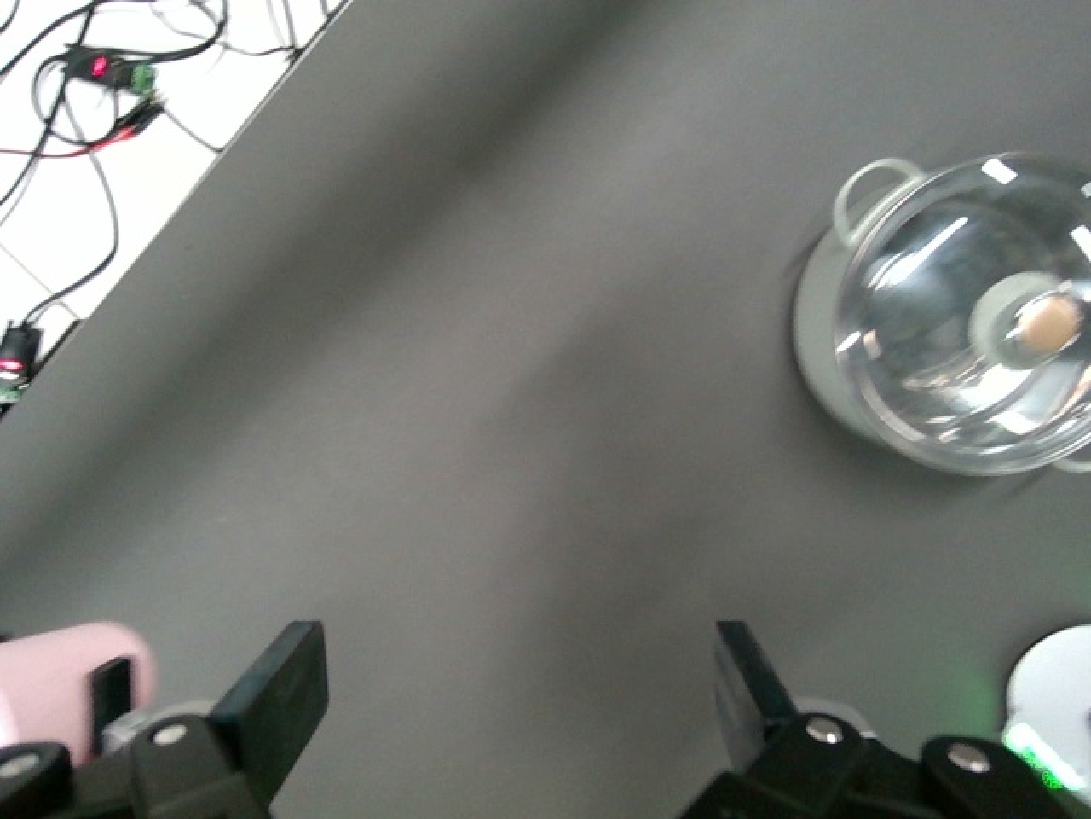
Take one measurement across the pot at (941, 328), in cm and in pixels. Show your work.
Real size: about 22.1 cm
Edges: (942, 171), (942, 468)
Size in pixels = 468 - 171 = 297 px
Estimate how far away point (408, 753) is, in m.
0.750
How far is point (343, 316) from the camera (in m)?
0.669
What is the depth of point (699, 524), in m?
0.676
